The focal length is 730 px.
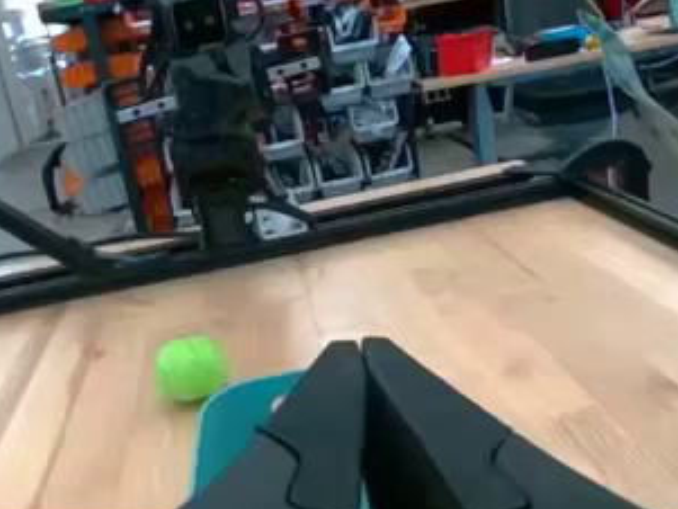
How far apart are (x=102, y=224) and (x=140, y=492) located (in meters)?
2.881

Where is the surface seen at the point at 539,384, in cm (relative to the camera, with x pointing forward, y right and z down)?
(45.6, 12.1, 7.9)

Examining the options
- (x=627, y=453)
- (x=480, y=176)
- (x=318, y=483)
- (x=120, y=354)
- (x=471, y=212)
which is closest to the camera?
(x=318, y=483)

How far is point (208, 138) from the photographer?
2.302 feet

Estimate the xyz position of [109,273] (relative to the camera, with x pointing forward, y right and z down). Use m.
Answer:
(0.748, -0.241, 0.020)

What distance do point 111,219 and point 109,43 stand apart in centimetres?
78.4

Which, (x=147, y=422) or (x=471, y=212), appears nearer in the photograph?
(x=147, y=422)

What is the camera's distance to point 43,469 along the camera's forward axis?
449mm

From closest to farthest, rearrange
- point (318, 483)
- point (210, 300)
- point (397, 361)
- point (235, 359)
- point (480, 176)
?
point (318, 483), point (397, 361), point (235, 359), point (210, 300), point (480, 176)

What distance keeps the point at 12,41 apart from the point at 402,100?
3.679m

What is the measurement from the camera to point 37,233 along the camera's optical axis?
725 millimetres

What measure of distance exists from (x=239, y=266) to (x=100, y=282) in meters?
0.146

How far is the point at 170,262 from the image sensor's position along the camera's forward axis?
747 mm

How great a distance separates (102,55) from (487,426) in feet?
8.896

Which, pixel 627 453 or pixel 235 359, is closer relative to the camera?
pixel 627 453

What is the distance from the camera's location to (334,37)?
225.9cm

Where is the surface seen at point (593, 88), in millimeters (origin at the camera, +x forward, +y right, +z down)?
(2906, 985, -646)

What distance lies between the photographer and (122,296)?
726 mm

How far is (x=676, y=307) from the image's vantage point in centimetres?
52.1

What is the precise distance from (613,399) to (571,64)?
2.173 meters

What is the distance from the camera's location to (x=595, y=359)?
47.4cm

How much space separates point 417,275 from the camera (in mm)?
651

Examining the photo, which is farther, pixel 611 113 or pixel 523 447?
pixel 611 113
